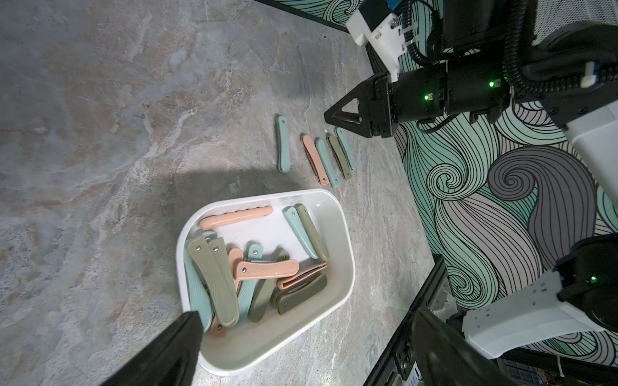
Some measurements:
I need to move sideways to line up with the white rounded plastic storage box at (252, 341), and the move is 0.06 metres left.
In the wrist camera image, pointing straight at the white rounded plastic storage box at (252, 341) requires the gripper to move down.
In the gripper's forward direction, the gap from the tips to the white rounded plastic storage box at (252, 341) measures 0.10 metres.
